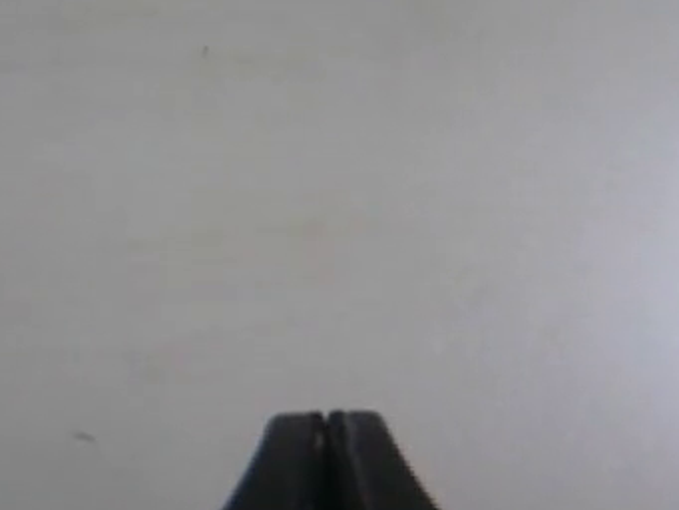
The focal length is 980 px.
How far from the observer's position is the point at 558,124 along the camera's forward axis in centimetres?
22.3

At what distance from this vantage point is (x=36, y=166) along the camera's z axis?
0.168 m

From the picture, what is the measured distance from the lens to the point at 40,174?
16.8 centimetres

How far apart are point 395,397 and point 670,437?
0.237ft

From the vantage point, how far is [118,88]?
17.7cm

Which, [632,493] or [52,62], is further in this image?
[632,493]

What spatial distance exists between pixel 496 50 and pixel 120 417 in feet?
0.373

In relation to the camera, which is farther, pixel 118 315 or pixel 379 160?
pixel 379 160

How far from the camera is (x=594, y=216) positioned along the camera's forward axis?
0.225 metres

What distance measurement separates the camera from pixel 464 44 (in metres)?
0.214

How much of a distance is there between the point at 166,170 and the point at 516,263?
0.080 metres

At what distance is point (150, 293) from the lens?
17.5 cm

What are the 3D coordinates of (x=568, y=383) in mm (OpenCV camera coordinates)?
(50, 28, 215)

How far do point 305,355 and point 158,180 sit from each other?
0.142ft

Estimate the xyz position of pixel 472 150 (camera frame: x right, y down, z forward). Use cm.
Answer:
(2.9, -2.3, 21.1)

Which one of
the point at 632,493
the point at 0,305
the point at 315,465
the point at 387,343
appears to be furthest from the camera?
the point at 632,493

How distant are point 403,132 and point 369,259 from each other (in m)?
0.028

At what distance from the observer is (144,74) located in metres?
0.179

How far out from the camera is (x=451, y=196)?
0.680 ft

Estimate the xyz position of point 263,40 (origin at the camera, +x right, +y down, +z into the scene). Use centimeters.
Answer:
(-1.5, -4.2, 19.1)

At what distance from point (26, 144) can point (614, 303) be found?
0.132 meters

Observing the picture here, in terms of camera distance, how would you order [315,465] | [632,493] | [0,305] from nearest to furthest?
[315,465], [0,305], [632,493]

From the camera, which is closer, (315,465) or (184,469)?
(315,465)
